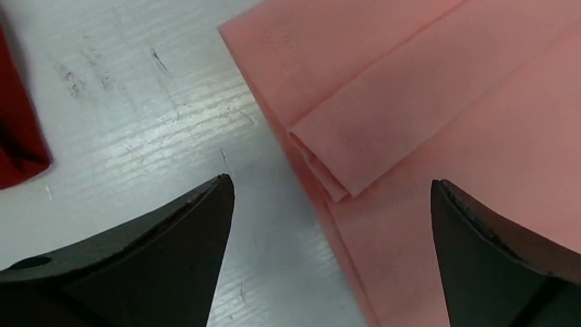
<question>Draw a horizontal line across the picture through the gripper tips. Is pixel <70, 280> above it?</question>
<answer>no</answer>
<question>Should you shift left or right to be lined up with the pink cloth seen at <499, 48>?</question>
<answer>right</answer>
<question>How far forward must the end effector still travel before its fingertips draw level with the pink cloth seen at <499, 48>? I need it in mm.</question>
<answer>96 mm</answer>
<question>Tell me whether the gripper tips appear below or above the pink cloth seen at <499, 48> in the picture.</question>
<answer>below</answer>
